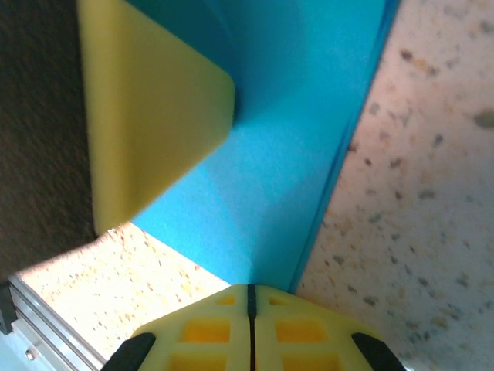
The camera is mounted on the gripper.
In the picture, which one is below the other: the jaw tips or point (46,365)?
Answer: Point (46,365).
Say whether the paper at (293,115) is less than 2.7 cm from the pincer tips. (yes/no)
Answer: No.
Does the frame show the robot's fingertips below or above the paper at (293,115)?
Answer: Below.
